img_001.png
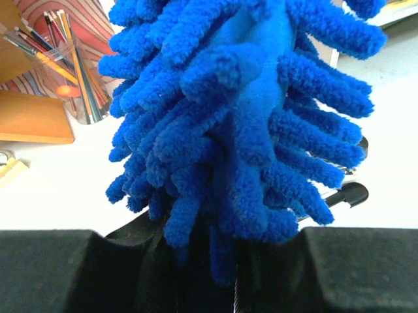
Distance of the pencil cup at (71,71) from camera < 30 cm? No.
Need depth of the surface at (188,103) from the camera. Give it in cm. Around 7.1 cm.
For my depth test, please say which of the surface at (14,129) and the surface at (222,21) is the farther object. Looks like the surface at (14,129).
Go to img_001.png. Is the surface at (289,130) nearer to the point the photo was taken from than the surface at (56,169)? Yes.
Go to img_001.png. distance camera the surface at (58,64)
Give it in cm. That's 41.4 cm.
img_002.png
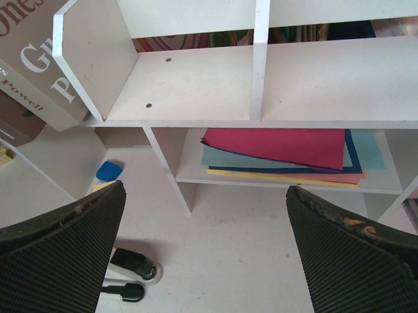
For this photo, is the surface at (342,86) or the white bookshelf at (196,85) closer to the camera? The surface at (342,86) is nearer.
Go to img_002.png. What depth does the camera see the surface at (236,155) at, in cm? 39.1 cm from the camera.
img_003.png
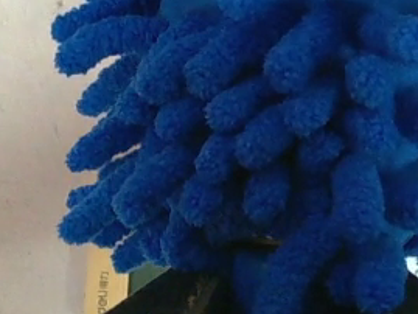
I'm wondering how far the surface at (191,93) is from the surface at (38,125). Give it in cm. About 18.1 cm, straight-line.
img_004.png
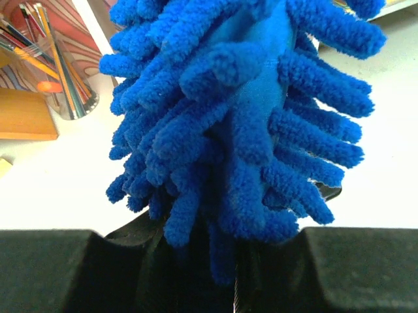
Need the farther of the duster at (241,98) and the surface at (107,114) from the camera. Looks like the surface at (107,114).
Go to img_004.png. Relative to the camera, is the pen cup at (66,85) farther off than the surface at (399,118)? Yes.
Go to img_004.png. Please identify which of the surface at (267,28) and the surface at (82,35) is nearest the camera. That's the surface at (267,28).
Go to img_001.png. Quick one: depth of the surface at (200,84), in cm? Somewhere near 6.3 cm.
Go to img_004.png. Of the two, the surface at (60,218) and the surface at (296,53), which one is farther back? My answer is the surface at (60,218).
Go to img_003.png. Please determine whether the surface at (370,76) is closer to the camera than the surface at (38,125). Yes.
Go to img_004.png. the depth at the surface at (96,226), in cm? I'd estimate 35.3 cm.
